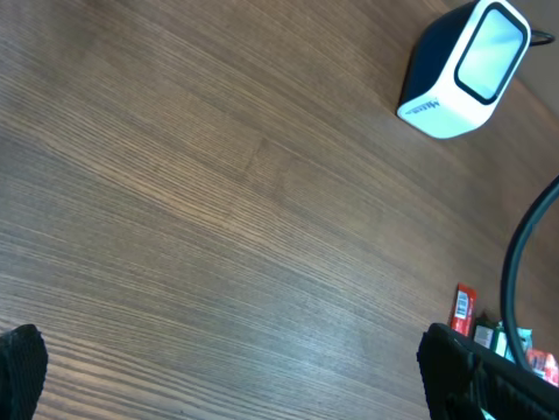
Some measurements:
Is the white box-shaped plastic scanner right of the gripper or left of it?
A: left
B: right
B
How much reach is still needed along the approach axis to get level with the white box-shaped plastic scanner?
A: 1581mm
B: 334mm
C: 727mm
B
